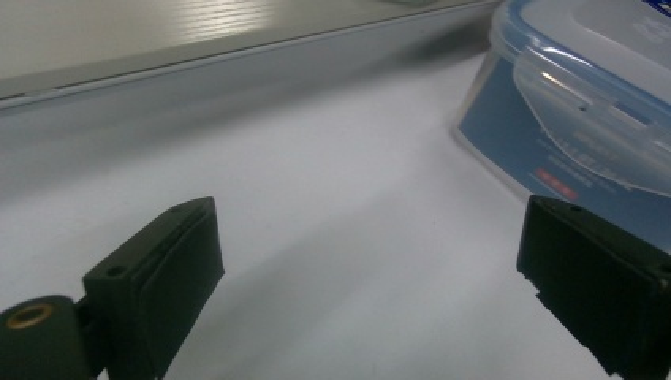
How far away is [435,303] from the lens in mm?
135

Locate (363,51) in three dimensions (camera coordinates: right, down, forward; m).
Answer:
(0.017, -0.080, 0.199)

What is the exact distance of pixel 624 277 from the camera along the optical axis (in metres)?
0.063

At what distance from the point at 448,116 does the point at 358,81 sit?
5.3cm

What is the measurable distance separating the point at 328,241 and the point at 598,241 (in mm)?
89

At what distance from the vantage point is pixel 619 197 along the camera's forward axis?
129mm

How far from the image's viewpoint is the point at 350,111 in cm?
17.4

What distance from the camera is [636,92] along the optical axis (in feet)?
0.381

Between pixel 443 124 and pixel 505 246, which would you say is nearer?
pixel 505 246

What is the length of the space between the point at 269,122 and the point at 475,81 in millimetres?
98

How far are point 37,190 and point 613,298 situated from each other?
6.76 inches

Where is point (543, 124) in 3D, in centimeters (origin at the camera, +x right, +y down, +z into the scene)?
(8.3, -2.6, 13.5)

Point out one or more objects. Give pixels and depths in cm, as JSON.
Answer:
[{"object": "box", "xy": [584, 119], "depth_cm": 12.1}]

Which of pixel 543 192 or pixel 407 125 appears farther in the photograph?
pixel 407 125

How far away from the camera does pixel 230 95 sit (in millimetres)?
162

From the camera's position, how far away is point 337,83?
0.182 m

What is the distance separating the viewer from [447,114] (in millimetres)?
189

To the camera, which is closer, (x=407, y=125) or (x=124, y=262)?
(x=124, y=262)
